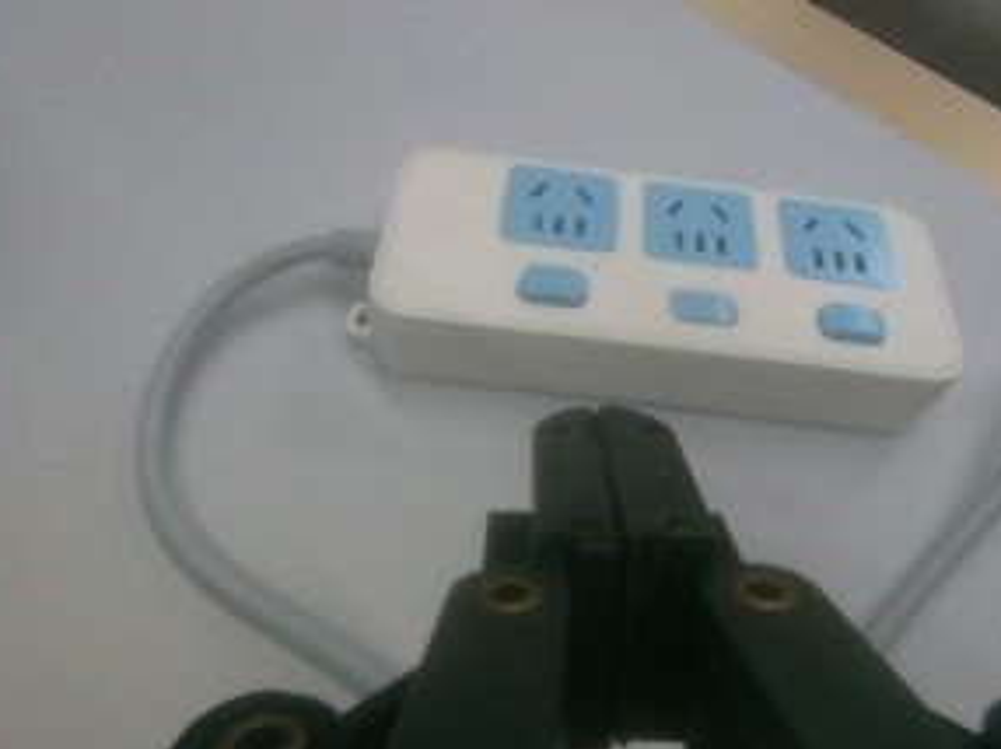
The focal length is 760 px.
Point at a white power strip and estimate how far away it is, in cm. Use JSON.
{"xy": [596, 285], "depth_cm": 21.3}
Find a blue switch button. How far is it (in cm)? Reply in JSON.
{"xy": [551, 285], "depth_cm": 20.8}
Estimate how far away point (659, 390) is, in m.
0.221
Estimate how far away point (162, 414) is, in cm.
20.7
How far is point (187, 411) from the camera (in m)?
0.214
